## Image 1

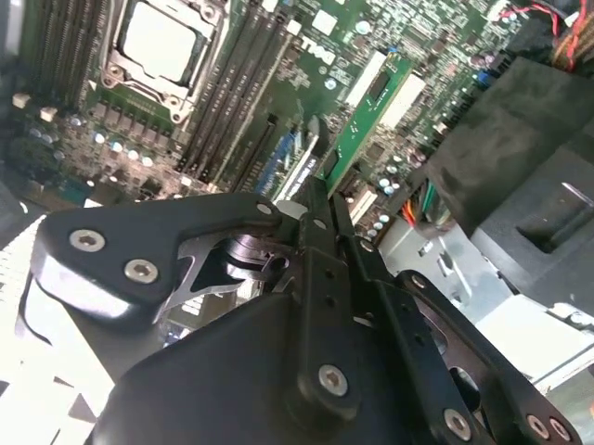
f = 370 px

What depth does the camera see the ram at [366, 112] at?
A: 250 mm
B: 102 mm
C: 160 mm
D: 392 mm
C: 160 mm
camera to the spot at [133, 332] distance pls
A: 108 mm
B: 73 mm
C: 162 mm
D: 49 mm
B: 73 mm
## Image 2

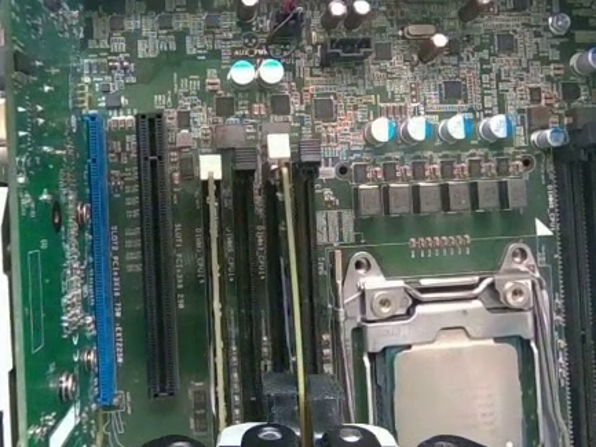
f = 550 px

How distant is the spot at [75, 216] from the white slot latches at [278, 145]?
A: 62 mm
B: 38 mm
A: 62 mm
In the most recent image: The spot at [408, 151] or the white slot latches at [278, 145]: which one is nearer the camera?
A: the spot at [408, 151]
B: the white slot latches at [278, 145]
B: the white slot latches at [278, 145]
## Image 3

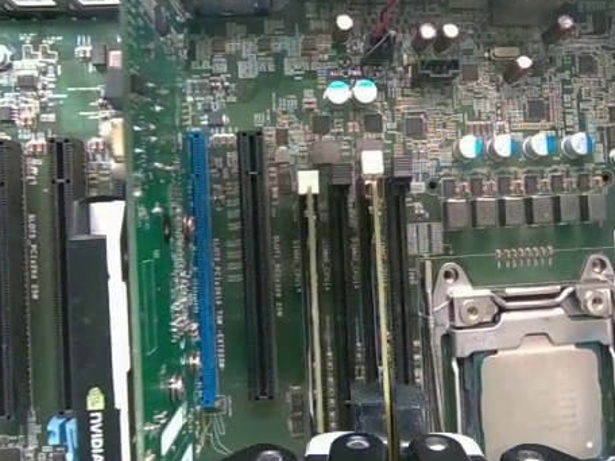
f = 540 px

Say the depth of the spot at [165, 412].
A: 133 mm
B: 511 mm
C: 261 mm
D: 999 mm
A: 133 mm
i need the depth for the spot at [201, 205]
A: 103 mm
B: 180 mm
B: 180 mm
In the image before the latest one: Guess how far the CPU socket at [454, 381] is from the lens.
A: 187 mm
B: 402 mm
A: 187 mm
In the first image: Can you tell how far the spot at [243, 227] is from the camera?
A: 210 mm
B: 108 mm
B: 108 mm
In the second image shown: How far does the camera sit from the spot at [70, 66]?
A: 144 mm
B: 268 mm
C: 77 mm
A: 144 mm
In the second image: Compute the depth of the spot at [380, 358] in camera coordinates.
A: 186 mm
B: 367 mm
A: 186 mm
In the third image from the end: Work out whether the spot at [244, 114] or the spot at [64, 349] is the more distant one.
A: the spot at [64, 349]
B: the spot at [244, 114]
B: the spot at [244, 114]
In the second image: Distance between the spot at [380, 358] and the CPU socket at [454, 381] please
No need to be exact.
26 mm
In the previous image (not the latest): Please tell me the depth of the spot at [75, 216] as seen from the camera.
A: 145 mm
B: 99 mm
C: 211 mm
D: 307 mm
A: 145 mm
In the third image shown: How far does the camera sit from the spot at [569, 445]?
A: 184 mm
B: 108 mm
A: 184 mm
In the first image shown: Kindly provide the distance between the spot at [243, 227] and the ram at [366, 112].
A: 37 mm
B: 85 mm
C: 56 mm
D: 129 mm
B: 85 mm
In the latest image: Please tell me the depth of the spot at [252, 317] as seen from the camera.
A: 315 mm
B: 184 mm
B: 184 mm
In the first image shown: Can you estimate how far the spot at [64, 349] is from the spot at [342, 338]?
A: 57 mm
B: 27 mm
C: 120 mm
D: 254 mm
A: 57 mm
